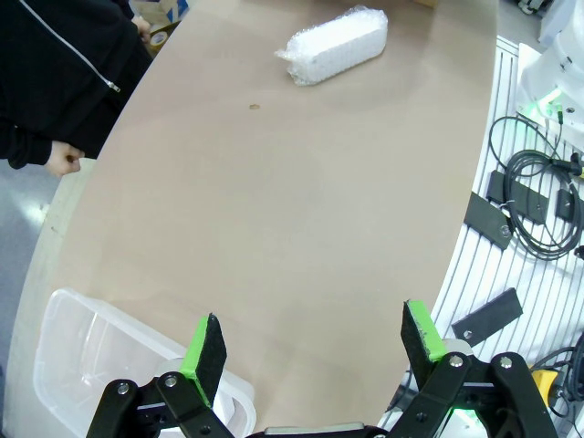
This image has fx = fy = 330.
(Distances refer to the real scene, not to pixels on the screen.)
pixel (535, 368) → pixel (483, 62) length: 22.8 in
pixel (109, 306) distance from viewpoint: 17.4 in
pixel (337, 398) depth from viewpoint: 16.2 in
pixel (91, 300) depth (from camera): 15.8 in
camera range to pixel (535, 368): 18.2 in
